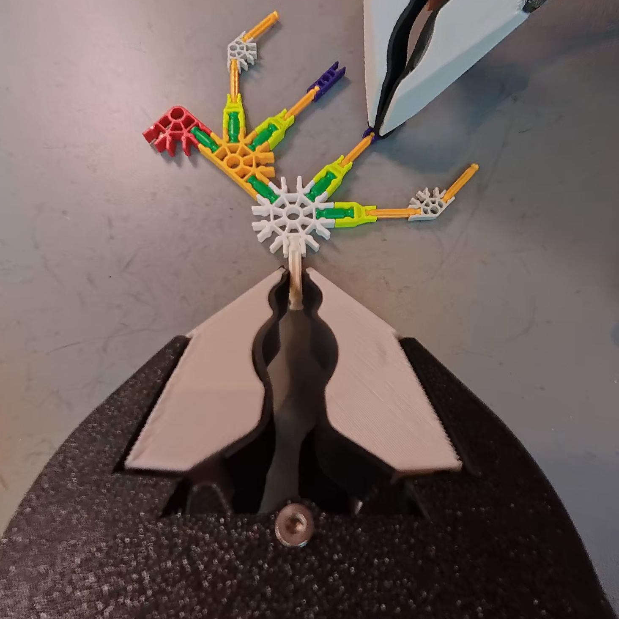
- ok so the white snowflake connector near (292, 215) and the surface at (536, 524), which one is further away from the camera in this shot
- The white snowflake connector near (292, 215)
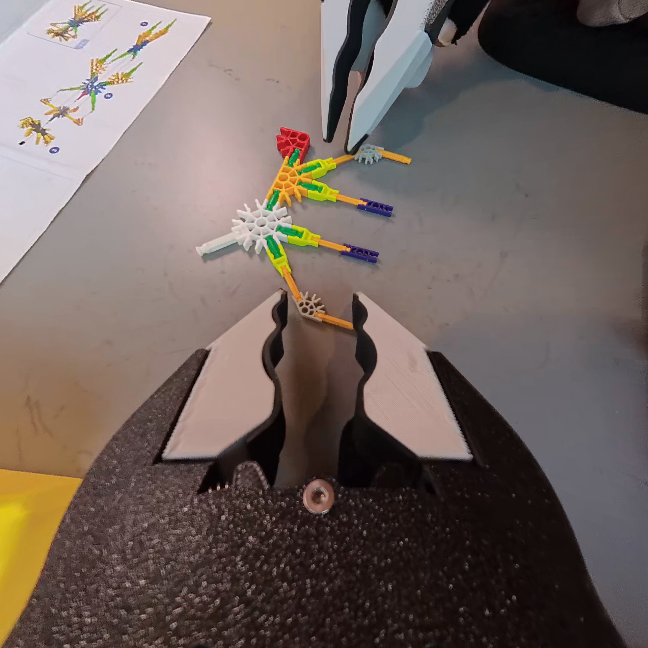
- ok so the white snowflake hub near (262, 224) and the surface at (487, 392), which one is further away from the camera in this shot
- The white snowflake hub near (262, 224)
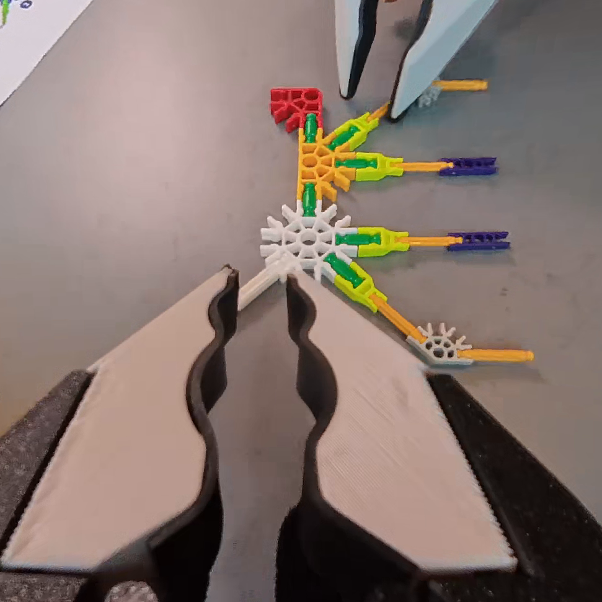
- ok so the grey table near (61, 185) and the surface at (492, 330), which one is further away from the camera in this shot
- The grey table near (61, 185)
